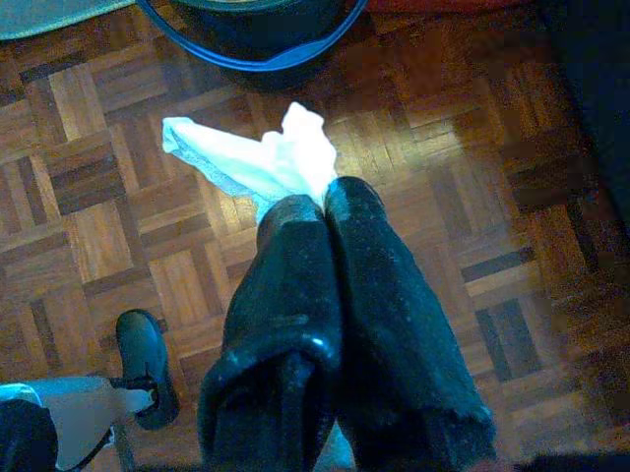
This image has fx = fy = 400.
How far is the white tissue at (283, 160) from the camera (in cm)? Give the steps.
Real size: about 3.6 cm
Endpoints: (200, 171), (336, 154)
Size in pixels = sqrt((336 - 200)^2 + (171 - 154)^2) = 137 px
Depth = focal length * real size / size in pixels = 400 * 3.6 / 137 = 10.5 cm
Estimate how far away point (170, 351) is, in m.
0.665
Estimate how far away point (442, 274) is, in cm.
65.9
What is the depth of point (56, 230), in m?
0.681
